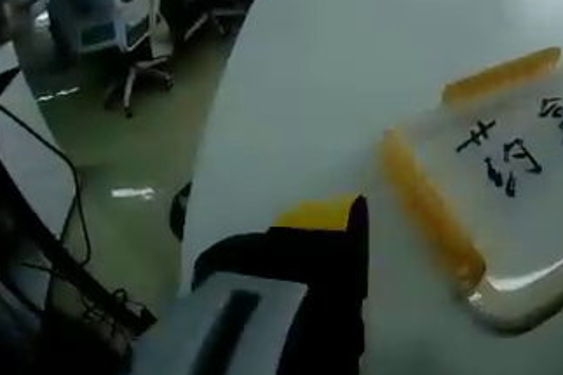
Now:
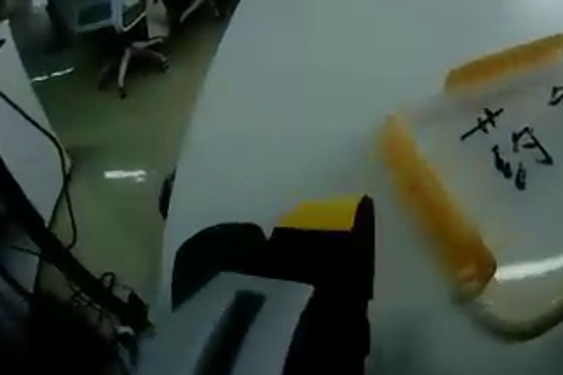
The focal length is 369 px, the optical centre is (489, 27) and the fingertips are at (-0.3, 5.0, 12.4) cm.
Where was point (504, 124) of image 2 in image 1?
[496, 136]
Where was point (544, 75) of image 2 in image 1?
[537, 88]
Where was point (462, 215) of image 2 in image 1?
[458, 224]
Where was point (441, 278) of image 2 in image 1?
[441, 281]
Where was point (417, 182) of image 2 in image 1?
[417, 198]
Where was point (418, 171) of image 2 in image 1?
[417, 186]
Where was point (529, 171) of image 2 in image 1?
[518, 180]
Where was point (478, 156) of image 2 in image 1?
[472, 166]
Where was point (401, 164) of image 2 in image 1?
[400, 179]
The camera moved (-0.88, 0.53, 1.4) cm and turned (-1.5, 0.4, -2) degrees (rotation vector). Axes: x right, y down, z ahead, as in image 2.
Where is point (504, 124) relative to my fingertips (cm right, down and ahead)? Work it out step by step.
Match in image 1: (496, 136)
Lens distortion: small
With the camera's turn undone = (496, 136) rotated by (1.5, -0.4, 2) degrees = (490, 126)
Parallax in x = 490 - 504 = -14 px
Pixels from centre = 490 - 489 = 1 px
Depth = (focal length * move right - pixels from centre * move ahead) / parallax = (369 * (-0.88) - 1 * 1.4) / (-14) = (-324.72 - 1.4) / (-14) = -326.12 / (-14) = 23.3 cm
Right of the camera: about 1.0 cm
Down from the camera: about 6.3 cm
From the fingertips = (right, down, depth) - fingertips = (1.0, 6.3, 23.3) - (-0.3, 5.0, 12.4) = (1.3, 1.3, 10.9) cm
Would the fingertips close on that exact spot? no
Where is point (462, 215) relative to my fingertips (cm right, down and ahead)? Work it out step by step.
Match in image 1: (458, 224)
Lens distortion: too large to triangulate
Estimated depth: about 14.1 cm
Right of the camera: about -1.1 cm
Down from the camera: about 7.9 cm
From the fingertips = (right, down, depth) - fingertips = (-1.1, 7.9, 14.1) - (-0.3, 5.0, 12.4) = (-0.8, 2.9, 1.7) cm
Would the fingertips close on that exact spot? no
